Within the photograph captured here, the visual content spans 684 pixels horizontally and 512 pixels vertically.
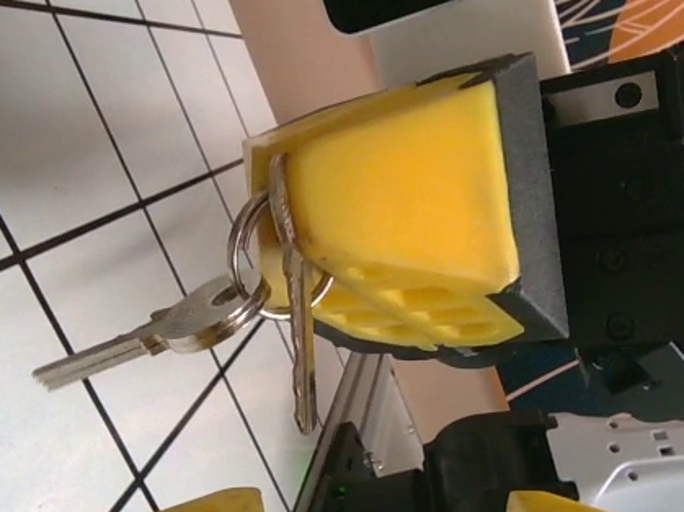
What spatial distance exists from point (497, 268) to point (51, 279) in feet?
0.685

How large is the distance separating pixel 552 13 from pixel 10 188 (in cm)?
20.3

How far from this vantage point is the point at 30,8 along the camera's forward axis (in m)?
0.303

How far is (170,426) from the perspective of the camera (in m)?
0.297

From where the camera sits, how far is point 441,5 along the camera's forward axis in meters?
0.163

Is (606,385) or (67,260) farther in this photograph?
(67,260)

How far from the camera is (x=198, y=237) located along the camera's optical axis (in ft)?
1.268

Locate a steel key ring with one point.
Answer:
[252,258]

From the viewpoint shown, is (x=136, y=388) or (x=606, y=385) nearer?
(x=606, y=385)

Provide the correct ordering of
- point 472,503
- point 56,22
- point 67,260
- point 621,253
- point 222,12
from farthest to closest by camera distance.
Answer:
point 222,12
point 472,503
point 56,22
point 67,260
point 621,253

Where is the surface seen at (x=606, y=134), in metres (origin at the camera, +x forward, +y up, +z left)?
(0.151, 0.029, -0.063)

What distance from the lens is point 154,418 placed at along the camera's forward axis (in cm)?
28.7

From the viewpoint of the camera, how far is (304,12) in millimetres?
642

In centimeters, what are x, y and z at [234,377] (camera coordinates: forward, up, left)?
(37.1, -7.0, 6.1)

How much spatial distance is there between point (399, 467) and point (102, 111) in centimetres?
44.3

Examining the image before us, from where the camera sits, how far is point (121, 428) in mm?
265

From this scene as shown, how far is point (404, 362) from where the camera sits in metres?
0.725

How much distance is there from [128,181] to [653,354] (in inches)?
10.08
